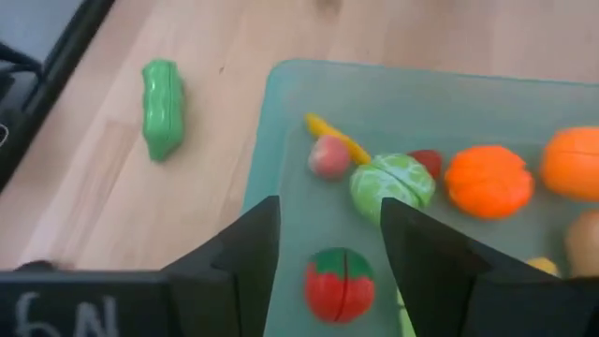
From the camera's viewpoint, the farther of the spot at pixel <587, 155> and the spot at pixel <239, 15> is the spot at pixel <239, 15>.
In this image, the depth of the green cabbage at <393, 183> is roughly 7.7 inches.
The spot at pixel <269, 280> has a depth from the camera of 3.6 inches.
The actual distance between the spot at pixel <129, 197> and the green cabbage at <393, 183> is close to 8.0 inches.
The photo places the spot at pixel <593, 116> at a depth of 7.7 inches.
